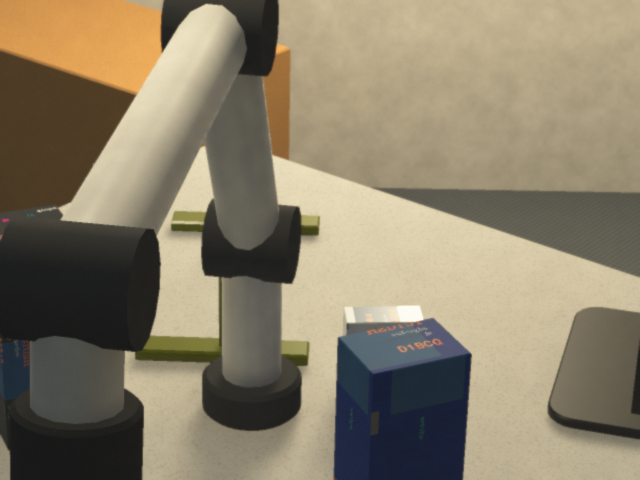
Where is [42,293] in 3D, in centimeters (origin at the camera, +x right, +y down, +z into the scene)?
(-14.2, 2.7, 82.8)

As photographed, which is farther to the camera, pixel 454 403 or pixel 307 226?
pixel 307 226

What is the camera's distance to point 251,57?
1133 millimetres

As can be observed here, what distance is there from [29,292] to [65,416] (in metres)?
0.073

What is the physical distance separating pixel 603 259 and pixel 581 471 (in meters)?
2.539

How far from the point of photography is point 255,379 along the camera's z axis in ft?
4.538

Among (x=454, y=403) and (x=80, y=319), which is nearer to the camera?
(x=80, y=319)

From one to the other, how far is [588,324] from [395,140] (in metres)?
2.603

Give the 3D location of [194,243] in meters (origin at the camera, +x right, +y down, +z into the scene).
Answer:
(-0.134, 0.004, 1.719)

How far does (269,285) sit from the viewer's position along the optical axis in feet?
4.426

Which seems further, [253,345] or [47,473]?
[253,345]

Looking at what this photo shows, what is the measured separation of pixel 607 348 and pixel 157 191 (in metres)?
0.704

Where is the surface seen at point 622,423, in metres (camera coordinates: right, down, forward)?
(0.261, 0.158, 1.393)

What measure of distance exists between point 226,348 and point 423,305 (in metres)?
0.288

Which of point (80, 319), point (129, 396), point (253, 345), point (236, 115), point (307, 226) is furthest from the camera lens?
point (307, 226)

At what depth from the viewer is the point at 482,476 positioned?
4.373 ft

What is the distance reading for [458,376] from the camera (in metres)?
1.211

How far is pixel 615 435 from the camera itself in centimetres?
139.3

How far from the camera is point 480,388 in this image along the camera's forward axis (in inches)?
57.49

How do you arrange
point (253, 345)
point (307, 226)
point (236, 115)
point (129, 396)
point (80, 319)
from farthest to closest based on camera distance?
point (307, 226) → point (253, 345) → point (236, 115) → point (129, 396) → point (80, 319)

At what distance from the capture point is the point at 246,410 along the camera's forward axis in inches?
54.12

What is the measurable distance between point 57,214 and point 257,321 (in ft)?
0.620

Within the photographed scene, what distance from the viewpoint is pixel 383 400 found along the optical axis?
119.0cm
